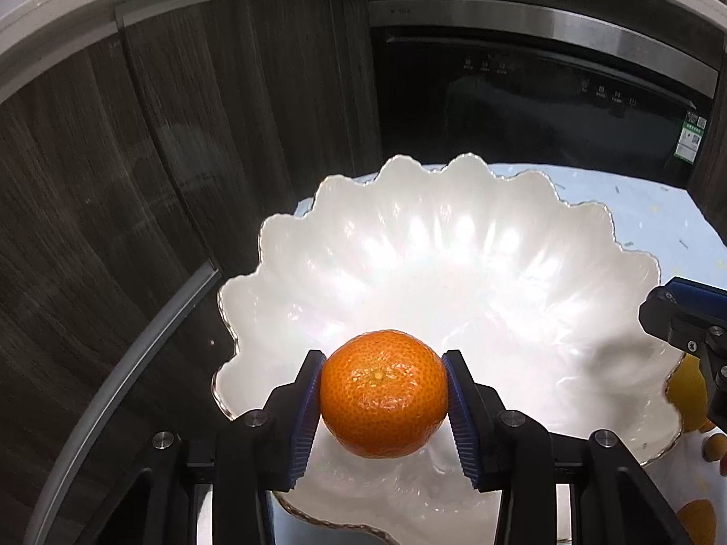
Between the white scalloped bowl and the big orange tangerine at x=382, y=384, the lens is nearest to the big orange tangerine.
Edge to edge, the big orange tangerine at x=382, y=384 spans 4.0 cm.
